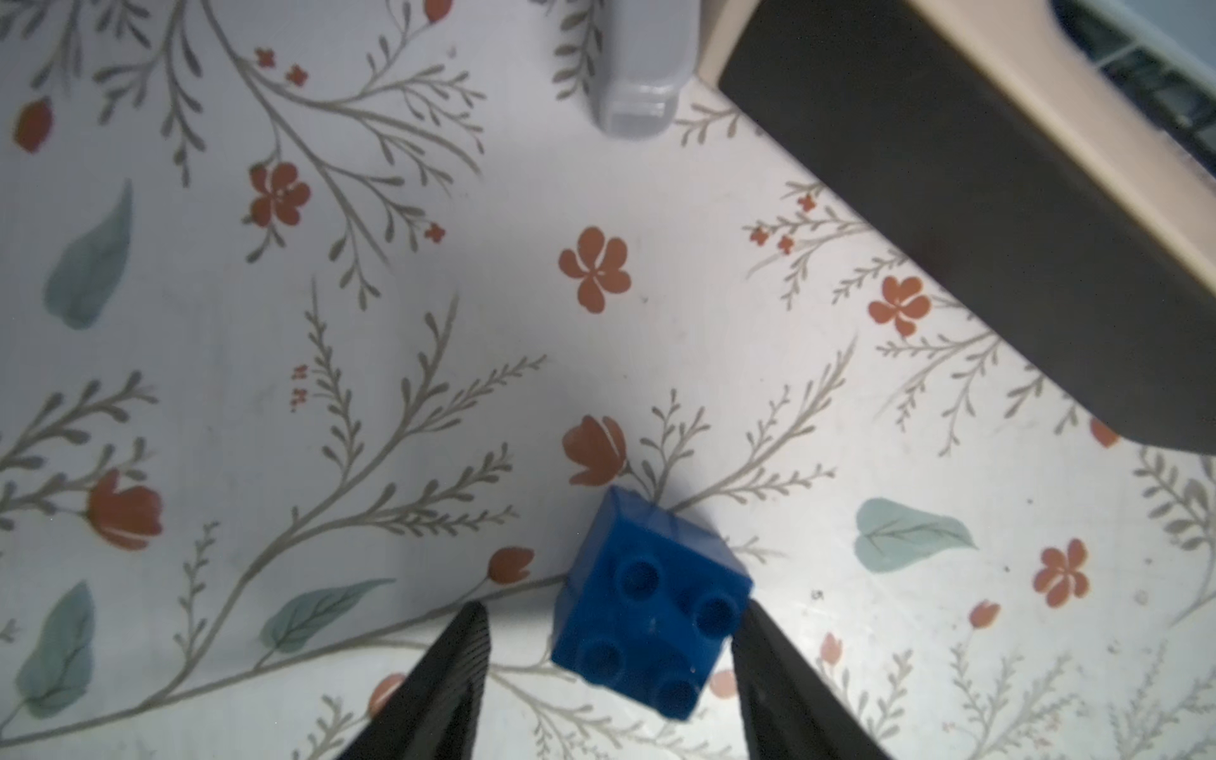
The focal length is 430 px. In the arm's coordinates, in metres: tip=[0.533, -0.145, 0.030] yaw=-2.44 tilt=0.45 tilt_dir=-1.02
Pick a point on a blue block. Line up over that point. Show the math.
Blue block: pixel (652, 600)
Spot straight below the gripper: (606, 620)
Gap right in the image ≈ 0.008 m
Gap up in the image ≈ 0.011 m
Image right, in the arm's axes = (cos(yaw), sin(yaw)) = (cos(-2.44), sin(-2.44)) = (-0.764, -0.645)
Image up, in the arm's axes = (-sin(yaw), cos(yaw)) = (0.645, -0.764)
Move = gap right * image right + gap up * image up = 0.008 * (-0.764, -0.645) + 0.011 * (0.645, -0.764) = (0.001, -0.014) m
New position = tip + move = (0.533, -0.145) + (0.001, -0.014) = (0.534, -0.159) m
Distance to move = sqrt(0.001^2 + (-0.014)^2) = 0.014 m
Lined up before moving (within 0.02 m)? 0.014 < 0.02, so yes
